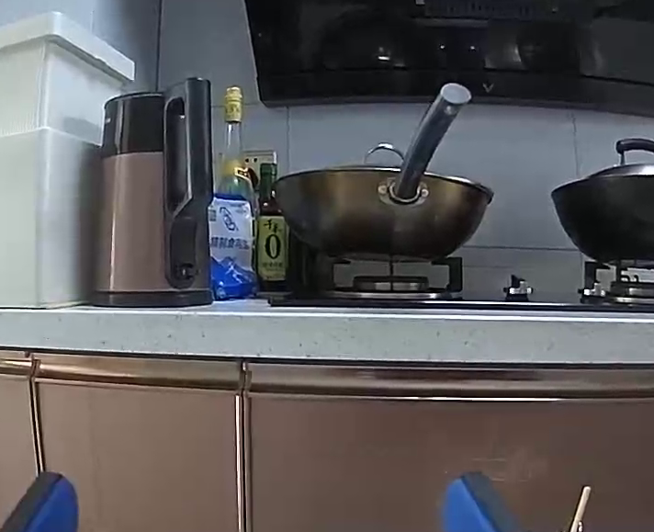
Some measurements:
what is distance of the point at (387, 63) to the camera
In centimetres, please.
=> 103.7 cm
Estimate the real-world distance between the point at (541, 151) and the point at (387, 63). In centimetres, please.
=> 35.4 cm
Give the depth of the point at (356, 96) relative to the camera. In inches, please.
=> 42.3 in
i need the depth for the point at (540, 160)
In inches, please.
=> 42.5 in
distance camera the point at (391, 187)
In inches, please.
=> 26.8 in
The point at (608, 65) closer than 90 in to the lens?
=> yep
